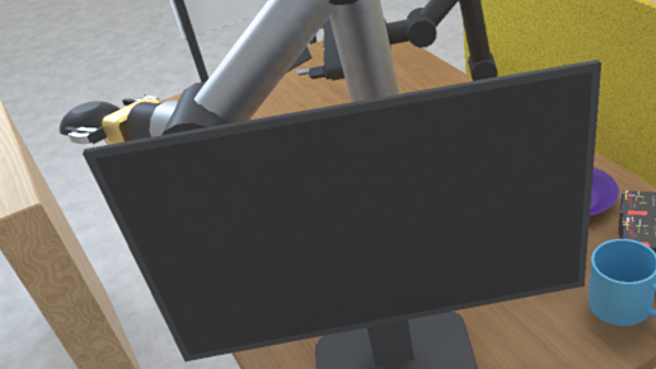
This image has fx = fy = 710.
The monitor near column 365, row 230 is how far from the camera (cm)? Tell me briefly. Its depth is about 80.9 cm.
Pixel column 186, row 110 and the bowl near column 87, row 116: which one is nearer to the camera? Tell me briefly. Pixel column 186, row 110.
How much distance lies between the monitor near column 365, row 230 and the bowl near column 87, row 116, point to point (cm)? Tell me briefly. About 58.3 cm.
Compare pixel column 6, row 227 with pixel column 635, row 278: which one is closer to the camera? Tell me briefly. Pixel column 635, row 278.
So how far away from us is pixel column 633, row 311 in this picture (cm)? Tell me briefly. 93.2 cm.
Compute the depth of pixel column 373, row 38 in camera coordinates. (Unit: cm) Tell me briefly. The depth is 103.2 cm.
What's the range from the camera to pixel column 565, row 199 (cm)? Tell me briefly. It's about 80.1 cm away.
